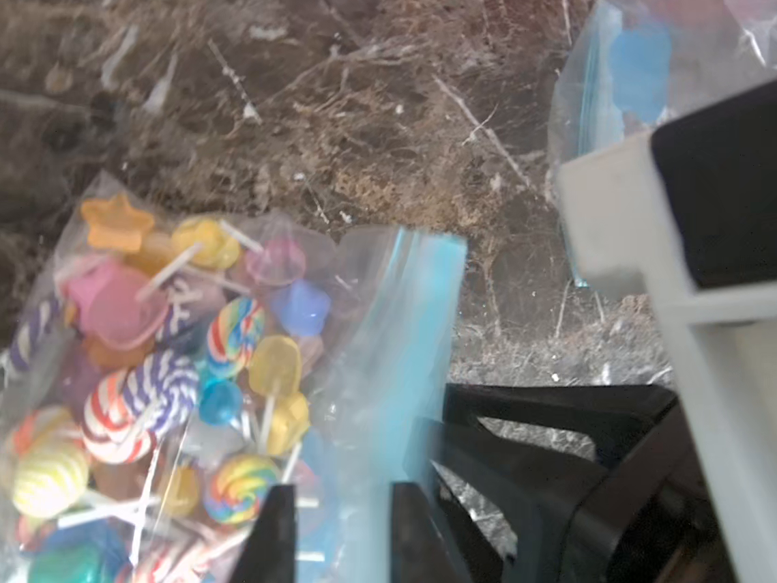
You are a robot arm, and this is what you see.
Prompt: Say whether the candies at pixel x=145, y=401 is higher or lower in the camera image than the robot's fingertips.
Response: In the camera image, the candies at pixel x=145, y=401 appears higher than the robot's fingertips.

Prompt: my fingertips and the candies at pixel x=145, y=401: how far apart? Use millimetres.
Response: The straight-line distance between the gripper tips and the candies at pixel x=145, y=401 is 80mm.

